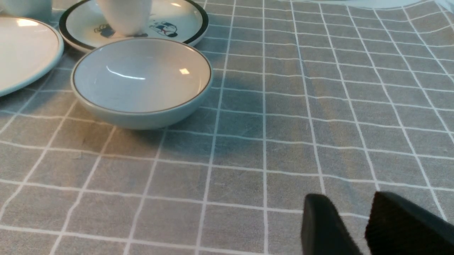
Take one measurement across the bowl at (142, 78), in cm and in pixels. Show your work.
Real size ~ 12.1 cm
Edge pixels: (71, 83), (211, 83)
Apparent size = 211 - 71 = 140 px
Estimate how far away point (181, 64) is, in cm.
34.8
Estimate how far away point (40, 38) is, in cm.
38.7
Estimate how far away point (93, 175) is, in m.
0.268
